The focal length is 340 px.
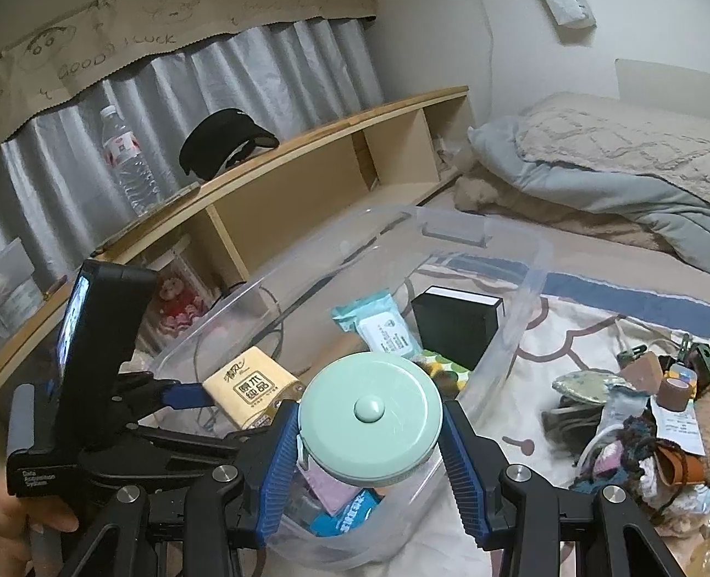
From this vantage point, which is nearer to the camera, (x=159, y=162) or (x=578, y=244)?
(x=578, y=244)

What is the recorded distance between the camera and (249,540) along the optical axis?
0.059m

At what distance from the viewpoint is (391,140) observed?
3.360 ft

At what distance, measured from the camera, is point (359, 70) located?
3.557 ft

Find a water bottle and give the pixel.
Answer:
[127, 164]

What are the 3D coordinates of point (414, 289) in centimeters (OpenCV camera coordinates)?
(10.2, 0.2, 58.5)

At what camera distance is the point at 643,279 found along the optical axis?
0.461 m

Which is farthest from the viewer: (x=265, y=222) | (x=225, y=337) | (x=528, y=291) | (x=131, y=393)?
(x=265, y=222)

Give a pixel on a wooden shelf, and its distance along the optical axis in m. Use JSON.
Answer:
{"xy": [316, 136], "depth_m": 0.663}

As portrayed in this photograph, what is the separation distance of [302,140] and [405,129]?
46.1 centimetres

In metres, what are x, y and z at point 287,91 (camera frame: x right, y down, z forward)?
(-0.208, -0.604, 0.898)

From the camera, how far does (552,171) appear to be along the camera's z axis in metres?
0.639

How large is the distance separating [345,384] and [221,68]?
3.249 ft

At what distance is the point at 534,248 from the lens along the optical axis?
324mm

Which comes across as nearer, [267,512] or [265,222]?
[267,512]

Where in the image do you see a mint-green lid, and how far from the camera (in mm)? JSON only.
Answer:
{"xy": [371, 411], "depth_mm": 105}

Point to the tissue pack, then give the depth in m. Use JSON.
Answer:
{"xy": [250, 387], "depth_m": 0.213}

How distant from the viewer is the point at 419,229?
441 mm

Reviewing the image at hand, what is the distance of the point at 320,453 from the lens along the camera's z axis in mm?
101

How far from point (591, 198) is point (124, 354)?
0.789 meters

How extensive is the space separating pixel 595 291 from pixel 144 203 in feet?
2.595

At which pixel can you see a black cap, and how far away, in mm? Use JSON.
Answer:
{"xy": [226, 142], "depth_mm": 538}
